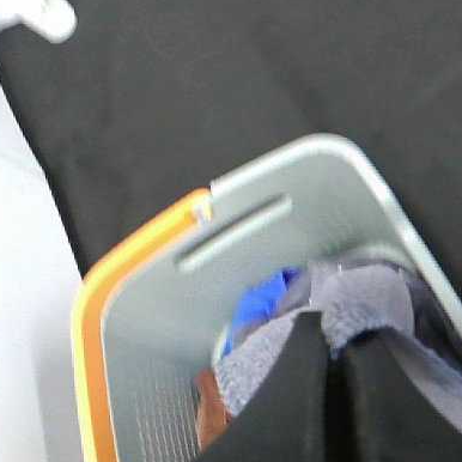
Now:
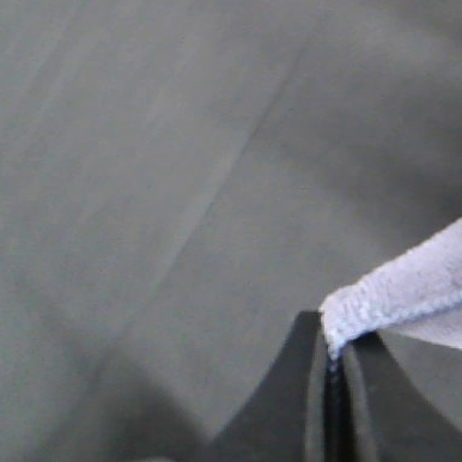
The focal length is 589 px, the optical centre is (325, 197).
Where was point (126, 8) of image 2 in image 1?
out of view
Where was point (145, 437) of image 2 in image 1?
hidden
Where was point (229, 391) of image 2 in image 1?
[456, 195]
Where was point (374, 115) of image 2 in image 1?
out of view
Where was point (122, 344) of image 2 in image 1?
[362, 138]
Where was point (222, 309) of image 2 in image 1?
out of view
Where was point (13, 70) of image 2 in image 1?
out of view
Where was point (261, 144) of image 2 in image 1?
out of view
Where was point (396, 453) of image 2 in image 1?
on the gripper
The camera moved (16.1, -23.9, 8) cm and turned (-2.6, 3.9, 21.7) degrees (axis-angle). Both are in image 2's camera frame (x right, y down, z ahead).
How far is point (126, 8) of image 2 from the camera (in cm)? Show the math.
Same point in image 1: out of view, so can't triangulate
Estimated depth: about 67.1 cm
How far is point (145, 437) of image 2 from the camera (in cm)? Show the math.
Same point in image 1: hidden, so can't triangulate
Estimated depth: about 54.3 cm
